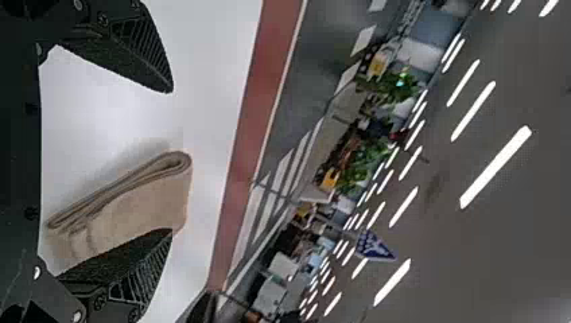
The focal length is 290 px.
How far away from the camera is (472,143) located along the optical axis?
4976mm

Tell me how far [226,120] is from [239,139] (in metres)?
2.306

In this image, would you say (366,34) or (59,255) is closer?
(59,255)

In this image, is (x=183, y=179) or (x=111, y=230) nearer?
(x=111, y=230)

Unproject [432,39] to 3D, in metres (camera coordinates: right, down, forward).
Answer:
(6.314, -5.178, 12.401)

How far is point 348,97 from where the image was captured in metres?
8.212

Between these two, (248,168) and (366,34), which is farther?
(366,34)

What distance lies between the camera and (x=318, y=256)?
10466mm

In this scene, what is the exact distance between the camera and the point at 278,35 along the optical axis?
8.521ft

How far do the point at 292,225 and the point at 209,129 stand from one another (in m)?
8.665

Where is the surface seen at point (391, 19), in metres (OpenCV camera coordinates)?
(3.304, -4.414, 9.066)

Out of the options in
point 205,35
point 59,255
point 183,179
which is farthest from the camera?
point 183,179

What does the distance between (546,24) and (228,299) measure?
292.97 inches

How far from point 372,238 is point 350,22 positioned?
11.428ft

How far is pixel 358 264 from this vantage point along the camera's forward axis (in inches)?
307.66

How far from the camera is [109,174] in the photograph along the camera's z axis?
36.9 centimetres

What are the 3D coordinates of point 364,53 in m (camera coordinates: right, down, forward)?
(2.106, -2.874, 7.785)

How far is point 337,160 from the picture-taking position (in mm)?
10817

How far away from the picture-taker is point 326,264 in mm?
10389

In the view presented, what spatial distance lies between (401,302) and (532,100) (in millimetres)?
3483

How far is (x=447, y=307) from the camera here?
331.9cm

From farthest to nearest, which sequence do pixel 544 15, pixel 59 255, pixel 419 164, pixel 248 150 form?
pixel 419 164 → pixel 544 15 → pixel 248 150 → pixel 59 255

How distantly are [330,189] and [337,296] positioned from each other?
9.860 ft
